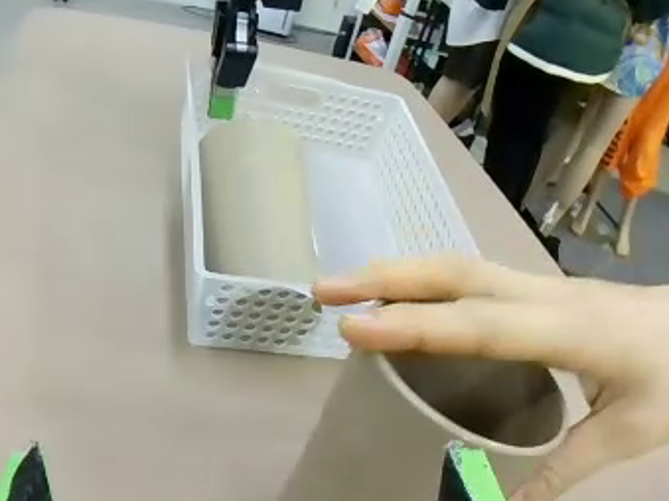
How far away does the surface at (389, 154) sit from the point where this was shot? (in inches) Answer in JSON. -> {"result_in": 26.6}
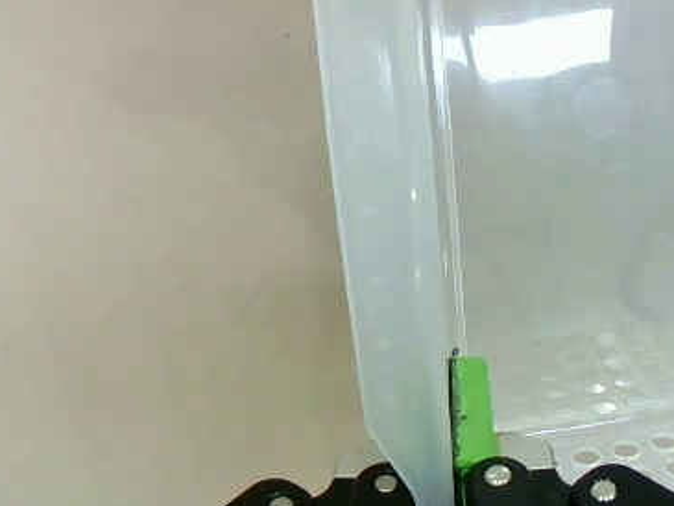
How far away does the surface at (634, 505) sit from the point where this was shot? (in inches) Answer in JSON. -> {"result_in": 3.5}
